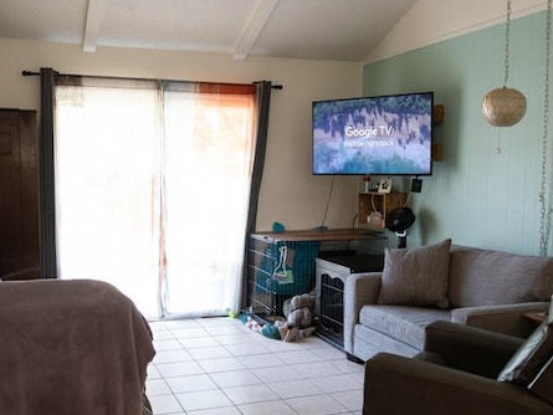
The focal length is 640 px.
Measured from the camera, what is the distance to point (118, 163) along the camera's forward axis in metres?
5.47

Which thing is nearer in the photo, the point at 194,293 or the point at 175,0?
the point at 175,0

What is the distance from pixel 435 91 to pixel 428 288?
1688 millimetres

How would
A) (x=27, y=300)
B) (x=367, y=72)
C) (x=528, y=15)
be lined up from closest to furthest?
(x=27, y=300), (x=528, y=15), (x=367, y=72)

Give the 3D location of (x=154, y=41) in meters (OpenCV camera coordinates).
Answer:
(-1.03, -1.40, 5.48)

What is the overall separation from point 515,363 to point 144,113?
3.94m

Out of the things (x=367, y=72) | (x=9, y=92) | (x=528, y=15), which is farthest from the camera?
(x=367, y=72)

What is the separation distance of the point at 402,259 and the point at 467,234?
0.68 meters

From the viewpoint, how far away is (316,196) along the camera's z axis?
618cm

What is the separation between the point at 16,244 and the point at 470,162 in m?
3.41

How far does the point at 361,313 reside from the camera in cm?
445

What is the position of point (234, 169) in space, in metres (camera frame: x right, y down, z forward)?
(-0.38, -0.34, 5.81)

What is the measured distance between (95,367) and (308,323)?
3.36m

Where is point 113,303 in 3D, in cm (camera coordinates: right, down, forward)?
(-53, 31, 207)

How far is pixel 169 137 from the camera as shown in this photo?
18.4 feet

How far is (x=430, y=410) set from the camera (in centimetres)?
250

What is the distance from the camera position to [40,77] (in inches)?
207

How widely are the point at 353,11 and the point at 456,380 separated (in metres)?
3.63

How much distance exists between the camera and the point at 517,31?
4.27 metres

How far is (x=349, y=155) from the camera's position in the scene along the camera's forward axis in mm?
5455

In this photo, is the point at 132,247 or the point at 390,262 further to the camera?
the point at 132,247

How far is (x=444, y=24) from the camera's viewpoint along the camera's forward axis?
4973mm
